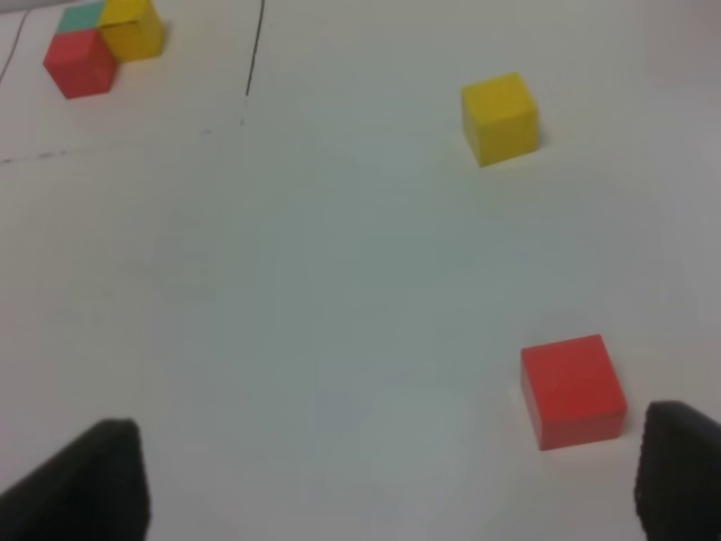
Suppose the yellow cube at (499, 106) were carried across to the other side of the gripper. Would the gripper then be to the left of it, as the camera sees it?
no
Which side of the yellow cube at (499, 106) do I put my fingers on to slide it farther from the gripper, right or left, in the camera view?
left
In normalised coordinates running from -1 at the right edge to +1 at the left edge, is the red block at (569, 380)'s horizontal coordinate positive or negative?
negative
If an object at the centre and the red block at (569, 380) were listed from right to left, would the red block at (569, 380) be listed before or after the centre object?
before
